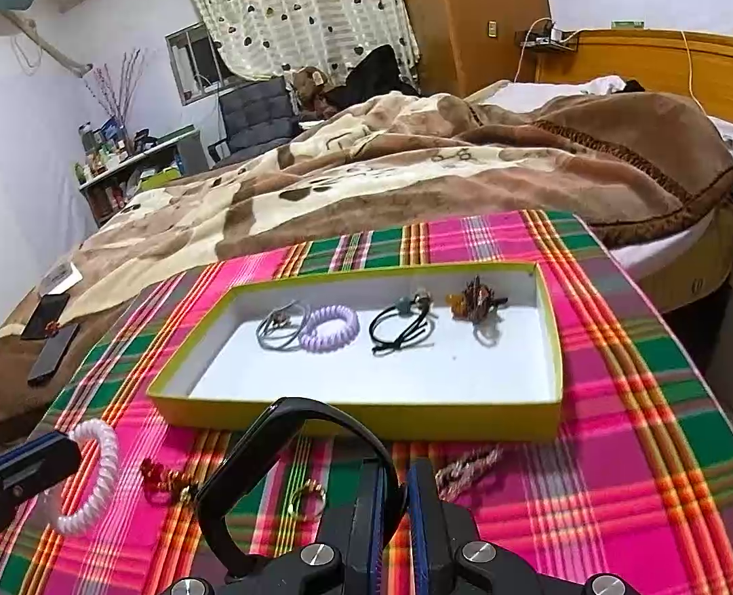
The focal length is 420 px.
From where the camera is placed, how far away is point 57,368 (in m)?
0.570

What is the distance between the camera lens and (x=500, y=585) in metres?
0.056

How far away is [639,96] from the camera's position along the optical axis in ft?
2.271

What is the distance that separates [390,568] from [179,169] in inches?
100.49

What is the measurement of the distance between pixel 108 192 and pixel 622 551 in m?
2.905

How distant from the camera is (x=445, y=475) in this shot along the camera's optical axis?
200 millimetres

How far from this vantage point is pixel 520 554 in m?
0.155

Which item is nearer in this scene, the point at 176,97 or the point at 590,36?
the point at 590,36

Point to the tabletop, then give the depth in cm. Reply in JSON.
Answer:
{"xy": [631, 522], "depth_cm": 15.0}

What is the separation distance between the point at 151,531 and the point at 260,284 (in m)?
0.241

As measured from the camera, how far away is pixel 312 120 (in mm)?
2407

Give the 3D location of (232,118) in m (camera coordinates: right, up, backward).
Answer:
(-0.858, 1.174, -2.417)

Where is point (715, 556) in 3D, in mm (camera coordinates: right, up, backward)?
(166, -114, -115)

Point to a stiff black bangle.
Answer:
(286, 446)

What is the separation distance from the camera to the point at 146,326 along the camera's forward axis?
0.452 meters

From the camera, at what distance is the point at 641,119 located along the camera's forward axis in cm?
68.8

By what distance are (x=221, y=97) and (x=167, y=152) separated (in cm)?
48.8

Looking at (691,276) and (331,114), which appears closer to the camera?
(691,276)

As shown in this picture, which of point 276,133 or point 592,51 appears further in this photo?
point 276,133
